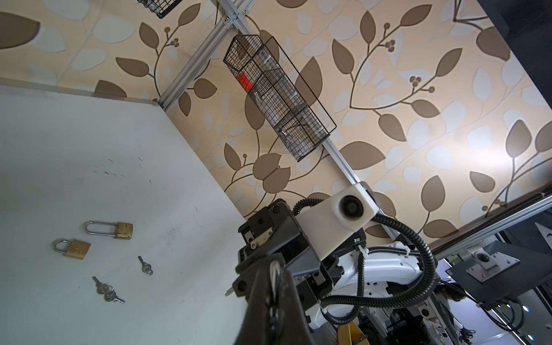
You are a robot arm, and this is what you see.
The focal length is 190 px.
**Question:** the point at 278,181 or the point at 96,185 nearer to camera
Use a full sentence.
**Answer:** Of the point at 278,181 and the point at 96,185, the one in front from the camera's view is the point at 96,185.

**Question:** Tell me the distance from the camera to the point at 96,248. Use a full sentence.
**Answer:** The camera sees the point at 96,248 at a depth of 33.7 cm.

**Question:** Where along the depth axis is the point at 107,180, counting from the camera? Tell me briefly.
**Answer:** The point at 107,180 sits 41.7 cm from the camera.

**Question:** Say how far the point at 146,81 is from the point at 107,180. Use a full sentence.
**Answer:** In the real scene, the point at 146,81 and the point at 107,180 are separated by 38.2 cm, point to point.

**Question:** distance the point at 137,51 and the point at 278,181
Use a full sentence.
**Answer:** Going straight from the point at 137,51 to the point at 278,181 covers 57.7 cm.

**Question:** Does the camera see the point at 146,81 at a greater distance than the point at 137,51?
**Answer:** Yes.

